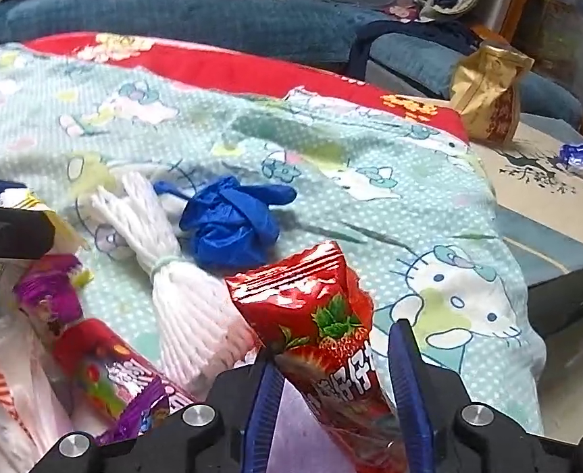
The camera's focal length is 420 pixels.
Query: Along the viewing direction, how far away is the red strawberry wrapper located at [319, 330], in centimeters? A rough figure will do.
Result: 10 centimeters
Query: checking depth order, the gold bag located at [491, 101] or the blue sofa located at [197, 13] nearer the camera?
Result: the gold bag
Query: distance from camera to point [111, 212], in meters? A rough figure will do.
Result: 0.24 meters
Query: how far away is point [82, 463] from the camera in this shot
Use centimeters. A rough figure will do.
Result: 6 centimeters
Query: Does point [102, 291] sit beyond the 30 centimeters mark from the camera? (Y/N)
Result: N
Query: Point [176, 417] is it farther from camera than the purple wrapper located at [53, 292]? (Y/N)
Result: N
